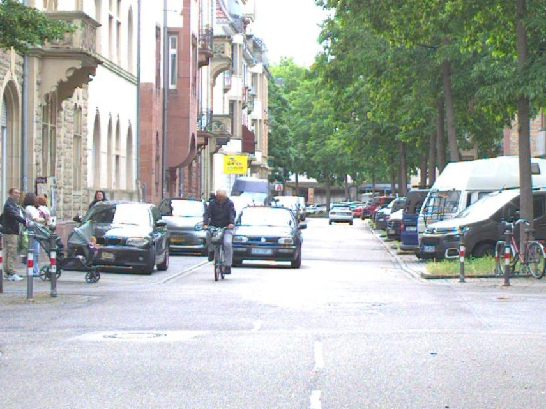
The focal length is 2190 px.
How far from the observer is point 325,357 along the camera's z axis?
19955mm

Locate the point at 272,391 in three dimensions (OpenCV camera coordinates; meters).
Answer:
(0.00, 1.42, 16.68)

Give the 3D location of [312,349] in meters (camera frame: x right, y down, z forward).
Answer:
(0.38, 1.38, 20.91)

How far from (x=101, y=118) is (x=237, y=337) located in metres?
34.7

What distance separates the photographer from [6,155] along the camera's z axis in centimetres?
4280

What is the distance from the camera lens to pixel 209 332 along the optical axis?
23.7m

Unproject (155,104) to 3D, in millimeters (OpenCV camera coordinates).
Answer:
(-3833, -3245, 71231)

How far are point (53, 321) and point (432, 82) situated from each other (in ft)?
138

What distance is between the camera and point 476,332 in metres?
23.0

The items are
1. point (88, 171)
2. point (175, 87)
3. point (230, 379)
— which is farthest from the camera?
point (175, 87)

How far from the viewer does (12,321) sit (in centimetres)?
2612

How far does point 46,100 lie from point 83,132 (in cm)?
736

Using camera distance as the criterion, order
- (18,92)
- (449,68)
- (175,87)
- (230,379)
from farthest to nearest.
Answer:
(175,87), (449,68), (18,92), (230,379)

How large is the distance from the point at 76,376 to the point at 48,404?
2.58 meters

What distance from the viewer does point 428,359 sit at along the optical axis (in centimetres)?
1938

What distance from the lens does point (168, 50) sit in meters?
77.3

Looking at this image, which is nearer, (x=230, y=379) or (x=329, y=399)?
(x=329, y=399)

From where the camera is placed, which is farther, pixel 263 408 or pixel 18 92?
pixel 18 92

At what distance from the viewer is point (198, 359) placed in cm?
1982

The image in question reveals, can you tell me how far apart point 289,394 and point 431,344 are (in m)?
5.03

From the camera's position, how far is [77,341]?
22.7 metres

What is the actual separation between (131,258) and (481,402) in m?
24.4
